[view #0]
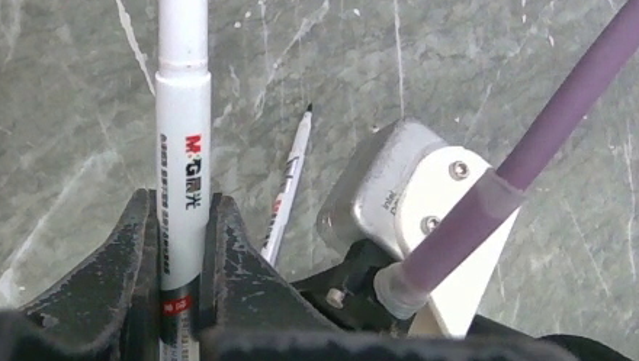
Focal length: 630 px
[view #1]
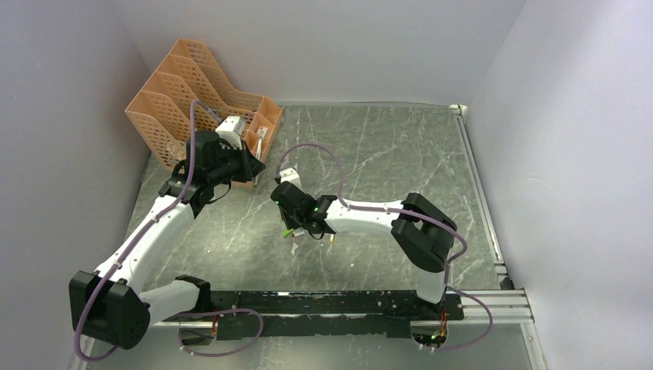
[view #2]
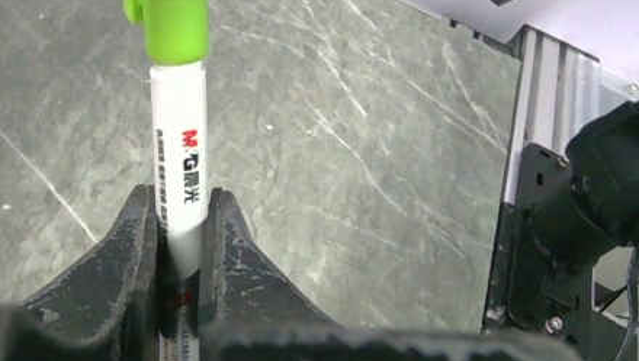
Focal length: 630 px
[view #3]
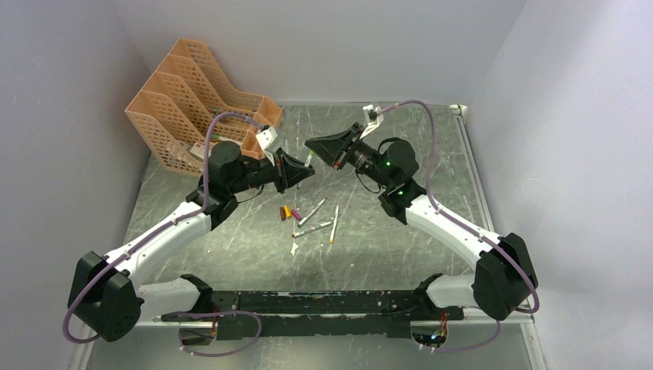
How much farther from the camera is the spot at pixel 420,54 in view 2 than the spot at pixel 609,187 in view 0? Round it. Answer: 12 cm
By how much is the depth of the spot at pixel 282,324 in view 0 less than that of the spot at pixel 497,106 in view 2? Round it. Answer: 59 cm
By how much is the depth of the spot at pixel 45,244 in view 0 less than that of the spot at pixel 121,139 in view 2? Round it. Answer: 16 cm
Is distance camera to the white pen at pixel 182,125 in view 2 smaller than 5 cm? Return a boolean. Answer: false
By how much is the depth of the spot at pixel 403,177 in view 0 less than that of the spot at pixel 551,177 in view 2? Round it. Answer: 44 cm
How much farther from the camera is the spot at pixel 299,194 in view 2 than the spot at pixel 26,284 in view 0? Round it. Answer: 20 cm
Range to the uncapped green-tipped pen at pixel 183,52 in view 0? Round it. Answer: roughly 10 cm
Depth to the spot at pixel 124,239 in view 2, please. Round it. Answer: roughly 10 cm
